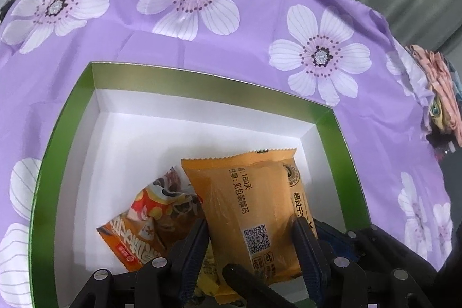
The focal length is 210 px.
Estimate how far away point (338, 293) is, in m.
0.063
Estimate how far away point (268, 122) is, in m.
0.246
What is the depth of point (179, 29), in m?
0.310
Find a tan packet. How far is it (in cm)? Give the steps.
Position in the image: (244, 197)
Edge pixels: (209, 230), (293, 209)
Apparent size = sqrt((293 - 209)^2 + (230 - 209)^2) = 87 px
True size ≈ 4.9 cm
Distance from the camera = focal length * true size / apparent size = 210 * 4.9 / 87 = 11.8 cm
